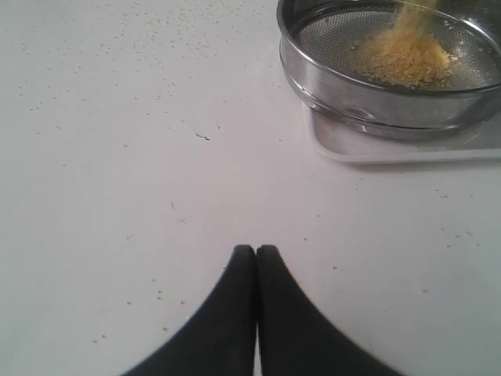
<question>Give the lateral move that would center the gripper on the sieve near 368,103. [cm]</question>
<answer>Close to 8.2 centimeters right.</answer>
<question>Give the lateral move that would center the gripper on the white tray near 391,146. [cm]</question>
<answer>Close to 10.9 centimeters right.</answer>
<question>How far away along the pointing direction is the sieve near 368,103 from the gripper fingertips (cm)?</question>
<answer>Still 17.1 centimeters.</answer>
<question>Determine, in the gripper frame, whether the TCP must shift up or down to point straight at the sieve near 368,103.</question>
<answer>Go up.</answer>
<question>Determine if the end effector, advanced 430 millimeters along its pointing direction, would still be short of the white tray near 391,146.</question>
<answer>No.</answer>
